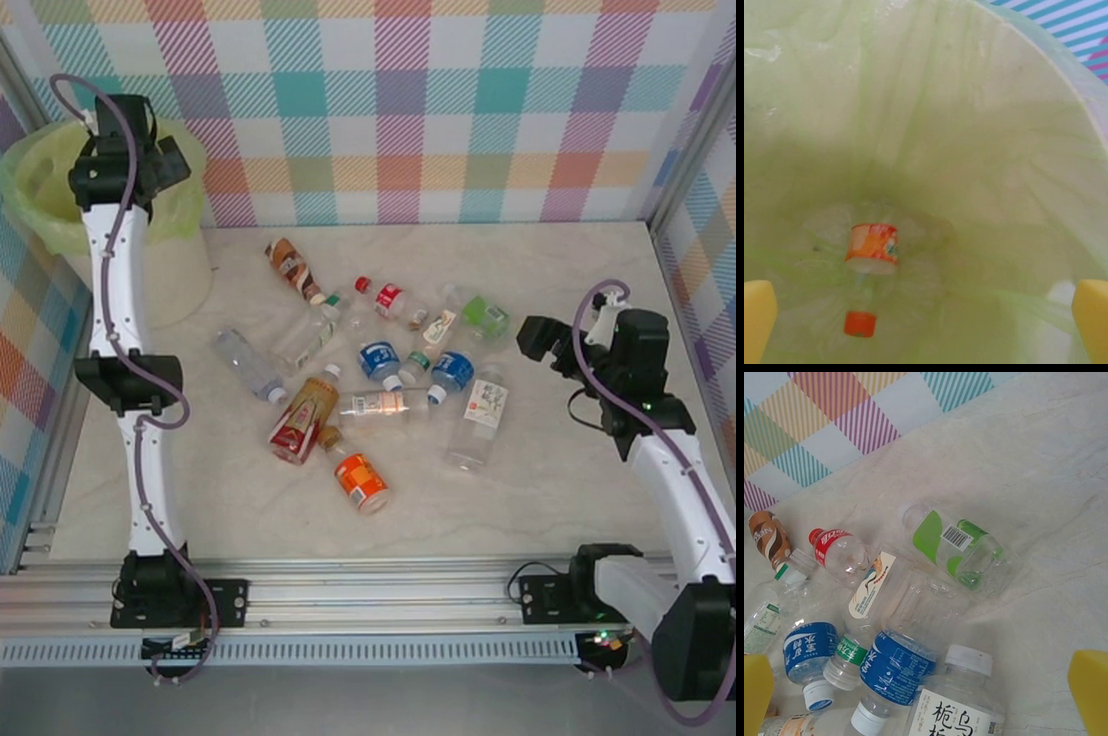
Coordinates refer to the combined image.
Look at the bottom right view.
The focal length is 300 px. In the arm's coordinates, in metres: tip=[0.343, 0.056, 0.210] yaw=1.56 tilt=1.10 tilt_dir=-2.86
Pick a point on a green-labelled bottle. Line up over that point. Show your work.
Green-labelled bottle: pixel (959, 547)
Spot straight below the gripper: (1043, 711)
Error right in the image ≈ -0.033 m
Error up in the image ≈ 0.137 m
Image right, in the arm's axes = (cos(yaw), sin(yaw)) = (cos(1.56), sin(1.56)) = (0.011, 1.000)
Image up, in the arm's axes = (-sin(yaw), cos(yaw)) = (-1.000, 0.011)
Move = error right × image right + error up × image up = -0.033 × (0.011, 1.000) + 0.137 × (-1.000, 0.011) = (-0.137, -0.031) m
Goal = tip + move = (0.343, 0.056) + (-0.137, -0.031) = (0.206, 0.025) m
Length of the move = √((-0.137)² + (-0.031)²) = 0.140 m
Lined up before the move (within 0.02 m)? 0.140 ≥ 0.02, so no
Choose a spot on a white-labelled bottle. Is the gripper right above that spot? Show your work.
White-labelled bottle: pixel (952, 714)
Spot straight below the gripper: (1043, 711)
Error right in the image ≈ -0.059 m
Error up in the image ≈ -0.002 m
Image right, in the arm's axes = (cos(yaw), sin(yaw)) = (cos(1.56), sin(1.56)) = (0.011, 1.000)
Image up, in the arm's axes = (-sin(yaw), cos(yaw)) = (-1.000, 0.011)
Move = error right × image right + error up × image up = -0.059 × (0.011, 1.000) + (-0.002) × (-1.000, 0.011) = (0.001, -0.059) m
Goal = tip + move = (0.343, 0.056) + (0.001, -0.059) = (0.344, -0.003) m
Length of the move = √(0.001² + (-0.059)²) = 0.059 m
Lined up (within 0.02 m)? 0.059 ≥ 0.02, so no
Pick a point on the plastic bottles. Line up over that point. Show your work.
Plastic bottles: pixel (902, 592)
Spot straight below the gripper: (1043, 711)
Error right in the image ≈ -0.098 m
Error up in the image ≈ 0.107 m
Image right, in the arm's axes = (cos(yaw), sin(yaw)) = (cos(1.56), sin(1.56)) = (0.011, 1.000)
Image up, in the arm's axes = (-sin(yaw), cos(yaw)) = (-1.000, 0.011)
Move = error right × image right + error up × image up = -0.098 × (0.011, 1.000) + 0.107 × (-1.000, 0.011) = (-0.108, -0.097) m
Goal = tip + move = (0.343, 0.056) + (-0.108, -0.097) = (0.235, -0.041) m
Length of the move = √((-0.108)² + (-0.097)²) = 0.145 m
Lined up before the move (within 0.02 m)? 0.145 ≥ 0.02, so no
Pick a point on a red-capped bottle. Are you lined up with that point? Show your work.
Red-capped bottle: pixel (837, 550)
Spot straight below the gripper: (1043, 711)
Error right in the image ≈ -0.198 m
Error up in the image ≈ 0.190 m
Image right, in the arm's axes = (cos(yaw), sin(yaw)) = (cos(1.56), sin(1.56)) = (0.011, 1.000)
Image up, in the arm's axes = (-sin(yaw), cos(yaw)) = (-1.000, 0.011)
Move = error right × image right + error up × image up = -0.198 × (0.011, 1.000) + 0.190 × (-1.000, 0.011) = (-0.192, -0.196) m
Goal = tip + move = (0.343, 0.056) + (-0.192, -0.196) = (0.151, -0.140) m
Length of the move = √((-0.192)² + (-0.196)²) = 0.274 m
Lined up (within 0.02 m)? 0.274 ≥ 0.02, so no
